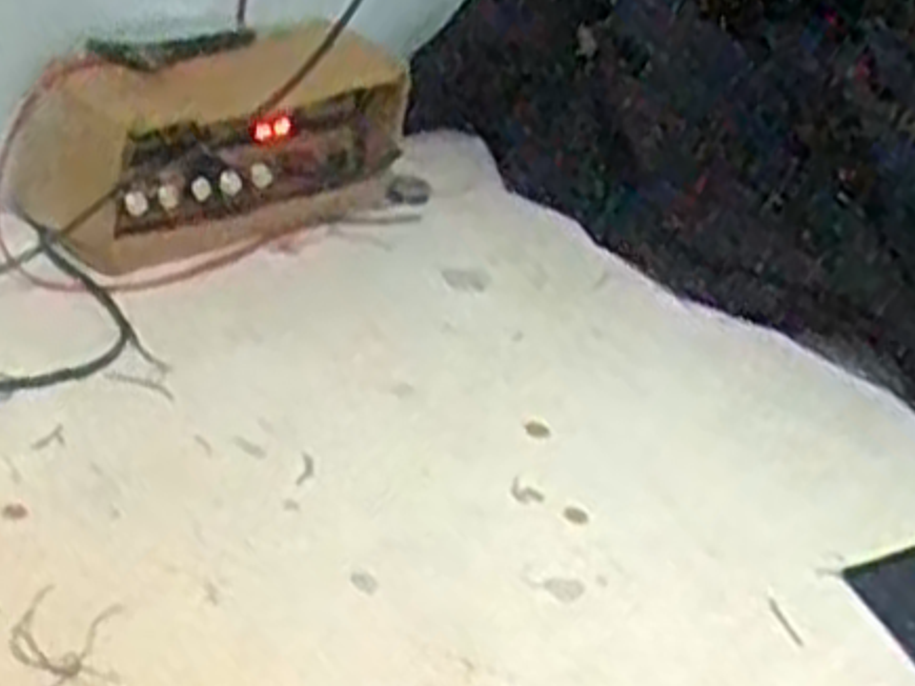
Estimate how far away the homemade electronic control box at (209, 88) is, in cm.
74.8
